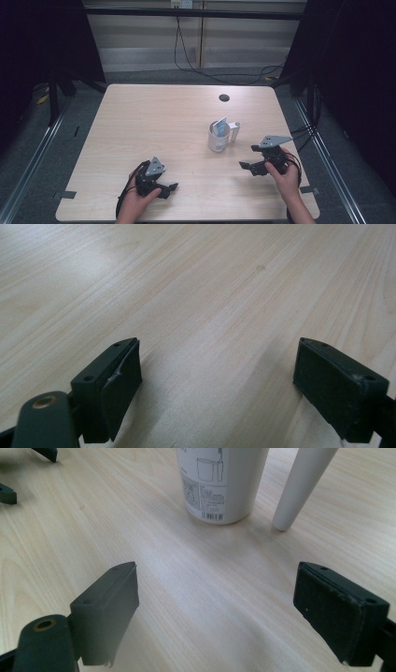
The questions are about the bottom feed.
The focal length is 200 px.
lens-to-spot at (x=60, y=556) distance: 185 millimeters
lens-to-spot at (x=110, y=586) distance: 74 millimeters
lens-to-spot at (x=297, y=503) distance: 153 millimeters
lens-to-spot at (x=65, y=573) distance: 175 millimeters
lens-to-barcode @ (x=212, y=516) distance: 179 millimeters
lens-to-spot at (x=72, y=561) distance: 181 millimeters
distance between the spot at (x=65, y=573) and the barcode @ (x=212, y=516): 138 millimeters
